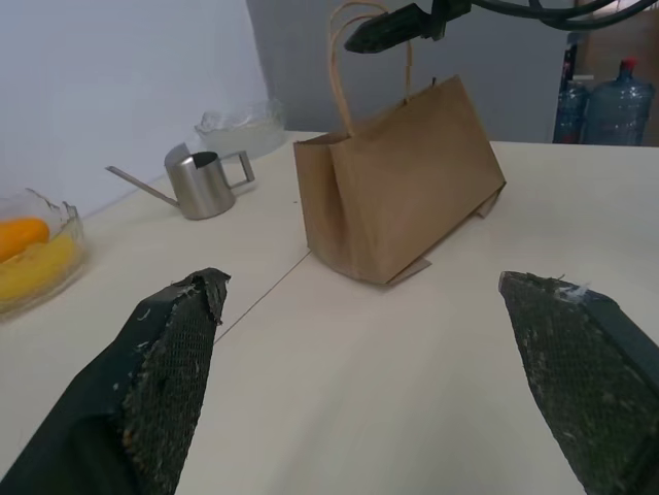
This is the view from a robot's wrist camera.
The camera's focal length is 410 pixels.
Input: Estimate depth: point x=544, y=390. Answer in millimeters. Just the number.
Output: 83
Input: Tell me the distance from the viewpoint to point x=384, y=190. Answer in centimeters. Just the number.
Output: 36.1
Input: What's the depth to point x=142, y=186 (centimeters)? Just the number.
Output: 52.7
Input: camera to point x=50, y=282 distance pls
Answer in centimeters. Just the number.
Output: 44.5
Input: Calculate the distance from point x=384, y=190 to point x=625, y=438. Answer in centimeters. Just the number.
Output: 31.1
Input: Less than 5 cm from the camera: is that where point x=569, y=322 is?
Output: no
